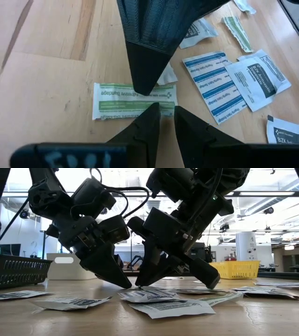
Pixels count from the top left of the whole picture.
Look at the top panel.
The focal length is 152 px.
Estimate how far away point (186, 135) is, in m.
0.079
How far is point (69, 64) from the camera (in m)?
0.103
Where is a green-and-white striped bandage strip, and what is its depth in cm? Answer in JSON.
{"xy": [117, 100], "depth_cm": 10.3}
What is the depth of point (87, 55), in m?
0.110
